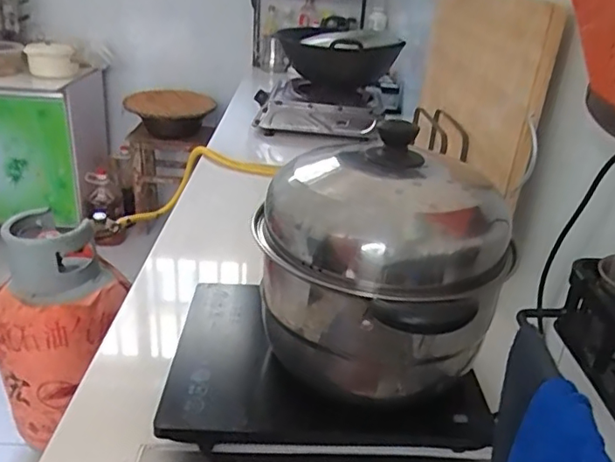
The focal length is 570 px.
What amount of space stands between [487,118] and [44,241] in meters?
0.999

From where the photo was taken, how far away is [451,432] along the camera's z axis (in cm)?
58.8

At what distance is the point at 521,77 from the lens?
2.521ft

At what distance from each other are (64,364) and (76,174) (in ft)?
4.453

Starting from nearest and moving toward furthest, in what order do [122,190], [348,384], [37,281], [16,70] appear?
[348,384] → [37,281] → [16,70] → [122,190]

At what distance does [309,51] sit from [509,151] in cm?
73.5

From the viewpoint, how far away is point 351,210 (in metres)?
0.518

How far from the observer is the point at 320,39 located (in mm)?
1436

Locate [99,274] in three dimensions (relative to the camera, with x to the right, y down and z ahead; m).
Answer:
(-0.511, 0.106, 1.423)

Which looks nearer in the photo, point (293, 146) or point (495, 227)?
point (495, 227)

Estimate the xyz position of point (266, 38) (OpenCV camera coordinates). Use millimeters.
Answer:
(-164, -780, 2316)

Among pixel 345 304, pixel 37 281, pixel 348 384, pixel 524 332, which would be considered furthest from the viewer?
pixel 37 281

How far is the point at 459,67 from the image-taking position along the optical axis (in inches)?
39.70

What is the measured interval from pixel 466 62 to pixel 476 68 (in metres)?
0.046

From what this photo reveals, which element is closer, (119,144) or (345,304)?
(345,304)

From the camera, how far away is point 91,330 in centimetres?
131.0

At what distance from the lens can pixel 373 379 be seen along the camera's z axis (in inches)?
22.32

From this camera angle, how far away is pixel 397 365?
55.9 cm

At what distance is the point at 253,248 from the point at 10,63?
1246 millimetres

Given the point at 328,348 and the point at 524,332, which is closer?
the point at 524,332

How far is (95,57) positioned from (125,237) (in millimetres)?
805

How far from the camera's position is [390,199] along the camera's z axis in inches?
20.37

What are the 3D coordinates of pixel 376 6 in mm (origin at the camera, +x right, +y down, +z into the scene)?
(258, -829, 2087)
